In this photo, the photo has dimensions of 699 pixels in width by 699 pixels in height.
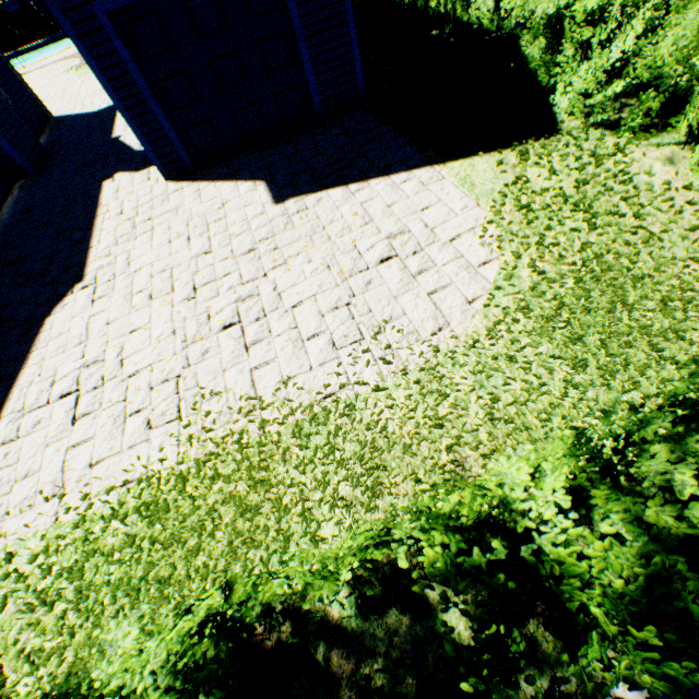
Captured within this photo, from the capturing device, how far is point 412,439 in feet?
11.7

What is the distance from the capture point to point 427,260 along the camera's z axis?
16.4 feet

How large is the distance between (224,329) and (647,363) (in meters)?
5.05

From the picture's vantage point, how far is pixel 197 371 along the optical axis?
473 centimetres

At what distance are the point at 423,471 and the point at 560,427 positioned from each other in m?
1.35

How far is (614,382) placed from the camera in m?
3.46

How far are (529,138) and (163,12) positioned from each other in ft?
23.0

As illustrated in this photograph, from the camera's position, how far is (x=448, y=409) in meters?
3.69

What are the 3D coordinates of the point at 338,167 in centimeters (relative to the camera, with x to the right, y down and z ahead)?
(-23, -365, 702)

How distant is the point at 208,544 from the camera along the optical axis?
11.1ft

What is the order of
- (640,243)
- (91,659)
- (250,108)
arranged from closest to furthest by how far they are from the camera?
(91,659), (640,243), (250,108)

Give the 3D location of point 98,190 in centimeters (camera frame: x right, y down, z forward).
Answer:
(-644, -409, 898)

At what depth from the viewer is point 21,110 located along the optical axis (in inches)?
490

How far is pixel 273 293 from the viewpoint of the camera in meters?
5.30

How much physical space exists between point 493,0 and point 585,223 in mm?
5279

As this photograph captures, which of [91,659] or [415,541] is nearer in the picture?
[415,541]

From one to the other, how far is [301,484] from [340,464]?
1.38ft

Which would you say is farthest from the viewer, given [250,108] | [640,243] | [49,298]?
[250,108]

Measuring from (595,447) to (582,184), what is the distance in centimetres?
470

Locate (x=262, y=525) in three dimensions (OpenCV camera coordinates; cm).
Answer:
(-84, 170, 337)

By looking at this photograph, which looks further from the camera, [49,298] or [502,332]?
[49,298]

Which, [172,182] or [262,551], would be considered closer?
[262,551]

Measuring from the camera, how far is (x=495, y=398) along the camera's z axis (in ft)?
11.6
